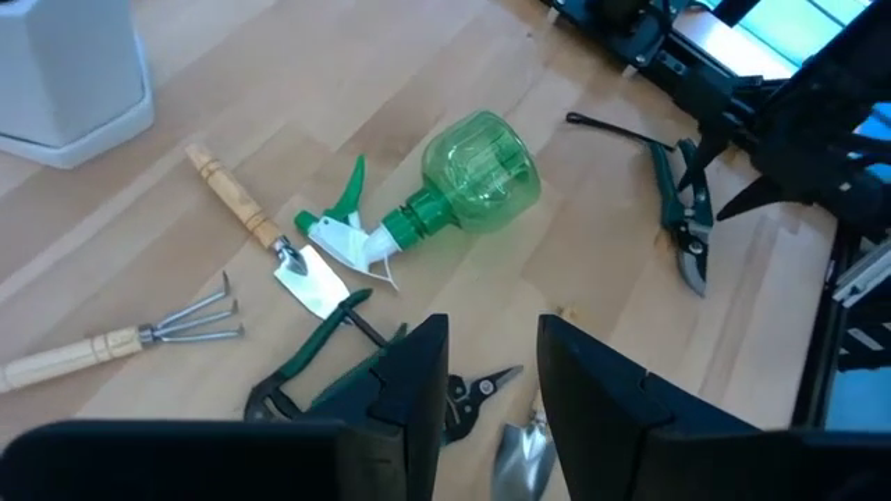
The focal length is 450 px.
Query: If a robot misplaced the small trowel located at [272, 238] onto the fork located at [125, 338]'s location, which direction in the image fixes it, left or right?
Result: Right.
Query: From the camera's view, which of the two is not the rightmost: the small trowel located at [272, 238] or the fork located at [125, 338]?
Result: The fork.
